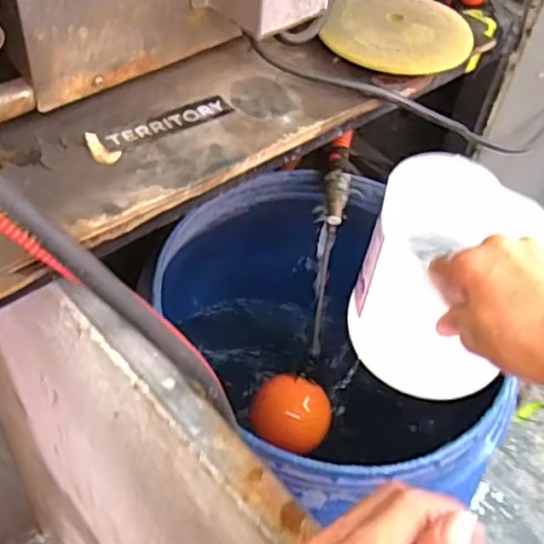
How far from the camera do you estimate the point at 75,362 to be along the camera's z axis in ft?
1.722

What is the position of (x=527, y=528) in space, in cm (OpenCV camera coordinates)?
(61.2, 61.1, 163.4)

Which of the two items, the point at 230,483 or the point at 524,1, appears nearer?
the point at 230,483

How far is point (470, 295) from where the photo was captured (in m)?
0.438

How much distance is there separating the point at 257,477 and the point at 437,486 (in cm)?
30.1

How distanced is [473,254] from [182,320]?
2.345 ft

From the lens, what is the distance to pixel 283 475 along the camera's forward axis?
60.8 centimetres

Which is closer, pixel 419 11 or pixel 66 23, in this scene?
pixel 66 23

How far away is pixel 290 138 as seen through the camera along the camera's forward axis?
502 mm

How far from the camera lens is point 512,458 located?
5.775ft

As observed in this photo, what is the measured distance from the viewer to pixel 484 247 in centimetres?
43.6

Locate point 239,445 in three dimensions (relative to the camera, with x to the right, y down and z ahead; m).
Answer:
(-0.021, 0.108, 0.419)

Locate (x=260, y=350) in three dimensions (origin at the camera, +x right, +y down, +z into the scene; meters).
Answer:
(-0.018, 0.123, 1.047)

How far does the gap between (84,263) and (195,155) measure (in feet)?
0.557

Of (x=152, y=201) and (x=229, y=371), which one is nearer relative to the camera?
(x=152, y=201)

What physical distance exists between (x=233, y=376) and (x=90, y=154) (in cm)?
64.7

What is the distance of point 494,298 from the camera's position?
0.424 meters

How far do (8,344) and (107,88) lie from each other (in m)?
0.323

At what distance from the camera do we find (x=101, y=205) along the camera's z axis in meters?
0.431

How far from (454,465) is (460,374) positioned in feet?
0.379

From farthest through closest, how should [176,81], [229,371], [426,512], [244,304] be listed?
1. [244,304]
2. [229,371]
3. [176,81]
4. [426,512]

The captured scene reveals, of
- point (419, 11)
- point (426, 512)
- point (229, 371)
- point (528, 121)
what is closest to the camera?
point (426, 512)

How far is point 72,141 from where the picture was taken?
479 millimetres
